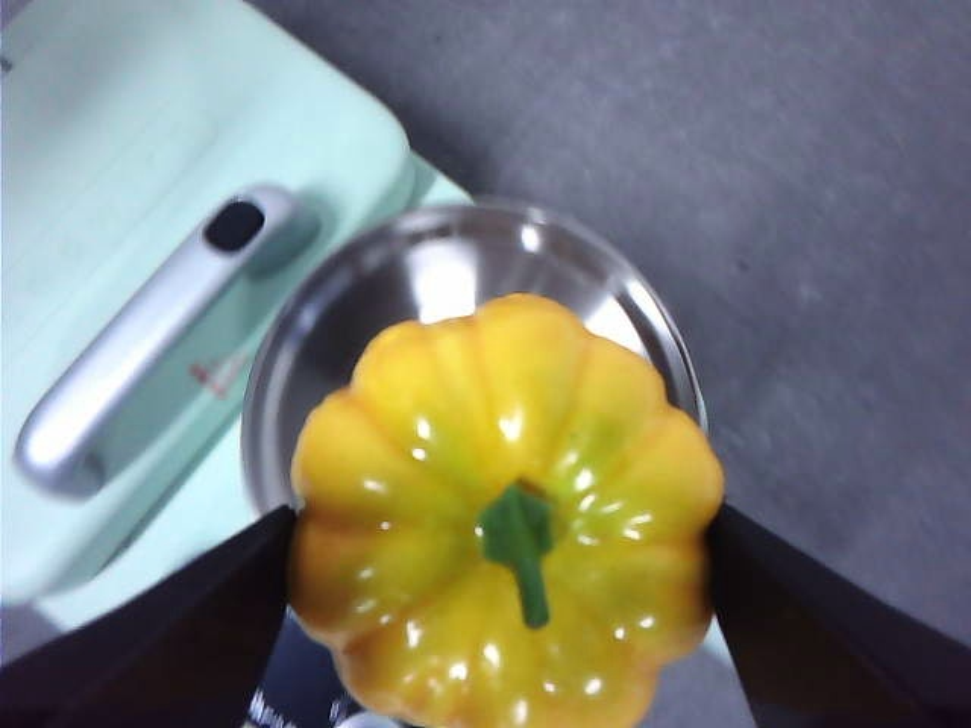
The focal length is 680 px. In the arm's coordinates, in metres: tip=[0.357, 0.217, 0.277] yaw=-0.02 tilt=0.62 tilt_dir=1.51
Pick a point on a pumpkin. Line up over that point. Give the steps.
Pumpkin: pixel (507, 507)
Going straight down, the gripper lands at: (502, 525)
Error right in the picture: about -0.001 m
Error up in the picture: about 0.002 m
Picture right, in the arm's axes = (cos(yaw), sin(yaw)) = (cos(-0.02), sin(-0.02)) = (1.000, -0.020)
Picture up, in the arm's axes = (-sin(yaw), cos(yaw)) = (0.020, 1.000)
Move = error right * picture right + error up * picture up = -0.001 * (1.000, -0.020) + 0.002 * (0.020, 1.000) = (-0.001, 0.002) m
New position = tip + move = (0.357, 0.217) + (-0.001, 0.002) = (0.356, 0.219) m
Length of the move = sqrt((-0.001)^2 + 0.002^2) = 0.002 m
Lined up before the move (within 0.02 m)? 0.002 < 0.02, so yes
